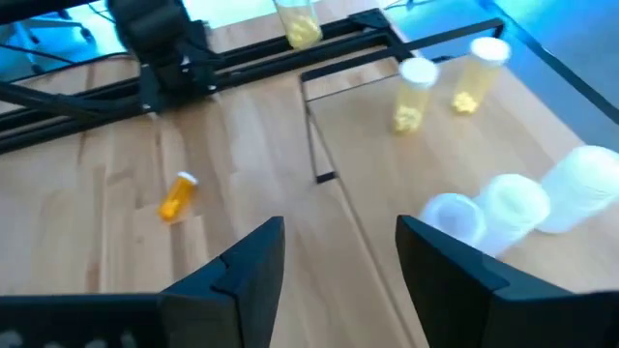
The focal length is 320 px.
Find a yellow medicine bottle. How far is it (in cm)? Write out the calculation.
Position in the image: (175, 202)
Endpoints: (165, 219), (191, 175)
Apparent size = √((191 - 165)² + (219 - 175)²) = 51 px
Real size ≈ 6.5 cm
Depth = focal length · real size / apparent size = 320 · 6.5 / 51 = 40.8 cm
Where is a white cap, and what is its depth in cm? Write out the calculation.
Position in the image: (418, 68)
Endpoints: (400, 73), (438, 73)
Apparent size = 438 - 400 = 38 px
Real size ≈ 2.7 cm
Depth = focal length · real size / apparent size = 320 · 2.7 / 38 = 22.7 cm
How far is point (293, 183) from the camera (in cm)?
42.6
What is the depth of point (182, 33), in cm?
44.2
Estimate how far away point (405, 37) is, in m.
0.552
